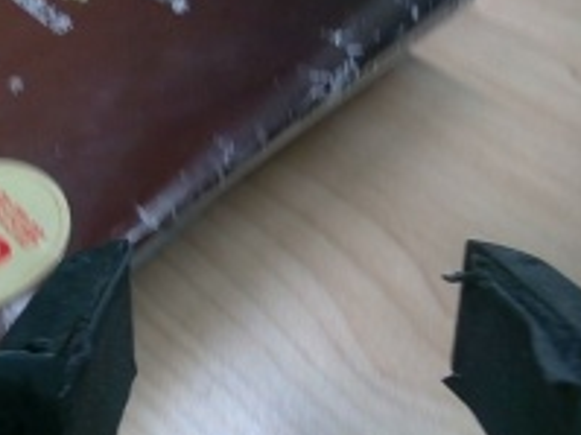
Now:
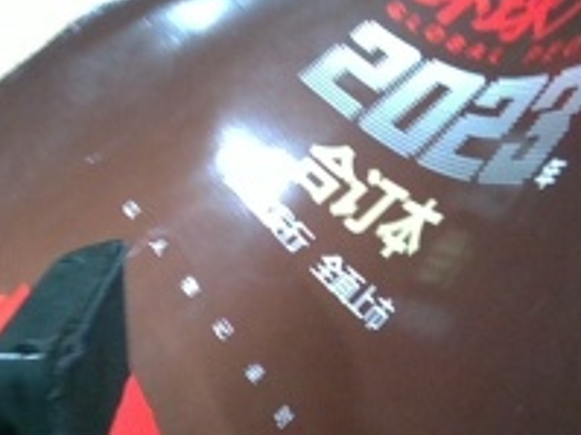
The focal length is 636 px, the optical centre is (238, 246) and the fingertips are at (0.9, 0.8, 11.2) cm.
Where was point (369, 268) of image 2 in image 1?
[53, 0]
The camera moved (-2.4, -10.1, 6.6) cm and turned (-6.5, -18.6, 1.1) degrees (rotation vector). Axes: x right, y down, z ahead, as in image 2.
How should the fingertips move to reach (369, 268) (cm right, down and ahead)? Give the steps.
In image 1: (53, 0)
Lens distortion: small
Without the rotation = (53, 0) rotated by (6.5, 18.6, -1.1) degrees = (255, -73)
Shift in y = -73 − 268 = -341 px
Pixels from centre = -73 − 246 = -319 px
Depth = (focal length × move down − pixels from centre × move ahead) / shift = (636 × (-10.1) − (-319) × 6.6) / (-341) = (-6423.6 − (-2105.4)) / (-341) = -4318.2 / (-341) = 12.7 cm
Right of the camera = (x − centre x) × depth / focal length = (369 − 238) × 12.7 / 636 = 2.6 cm
Down from the camera = (y − centre y) × depth / focal length = (268 − 246) × 12.7 / 636 = 0.4 cm
Offset = (right, down, depth) − fingertips = (2.6, 0.4, 12.7) − (0.9, 0.8, 11.2) = (1.7, -0.4, 1.5) cm
If I closed now, would that point be between the fingertips? maybe
